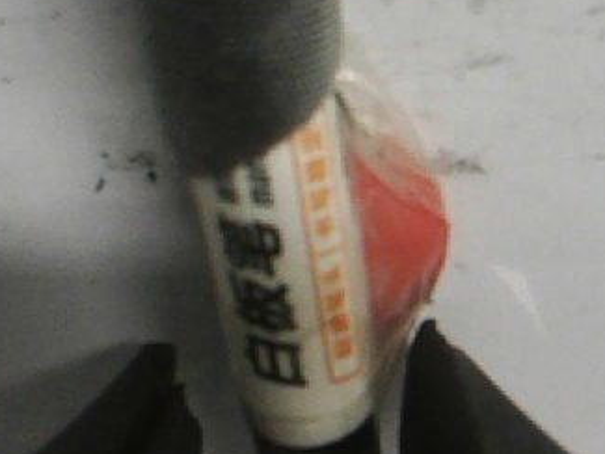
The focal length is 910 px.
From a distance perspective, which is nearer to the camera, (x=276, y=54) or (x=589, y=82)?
(x=276, y=54)

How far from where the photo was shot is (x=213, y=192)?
0.087 metres

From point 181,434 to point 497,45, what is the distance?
0.194 ft

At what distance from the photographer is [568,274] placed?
12.1 centimetres

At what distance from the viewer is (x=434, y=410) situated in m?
0.106

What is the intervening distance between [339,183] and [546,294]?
0.046 metres

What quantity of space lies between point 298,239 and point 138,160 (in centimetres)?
3.4

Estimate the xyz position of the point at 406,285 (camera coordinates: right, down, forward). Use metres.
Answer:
(0.012, 0.007, 0.106)

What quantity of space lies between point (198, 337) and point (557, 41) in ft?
0.204

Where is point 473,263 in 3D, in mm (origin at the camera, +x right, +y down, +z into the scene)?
(23, 5, 121)

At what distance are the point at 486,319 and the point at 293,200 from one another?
1.95 inches

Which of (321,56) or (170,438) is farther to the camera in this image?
(170,438)

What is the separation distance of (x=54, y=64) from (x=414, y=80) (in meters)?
0.043

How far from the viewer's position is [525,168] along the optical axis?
0.371 ft

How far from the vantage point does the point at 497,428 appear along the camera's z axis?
0.096 meters

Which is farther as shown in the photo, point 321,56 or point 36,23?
point 36,23

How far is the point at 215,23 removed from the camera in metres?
0.077

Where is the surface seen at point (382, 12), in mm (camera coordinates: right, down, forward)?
(9, -25, 104)

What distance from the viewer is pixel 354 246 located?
3.74 inches

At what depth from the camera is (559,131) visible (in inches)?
4.34

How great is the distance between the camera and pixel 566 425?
13.5cm
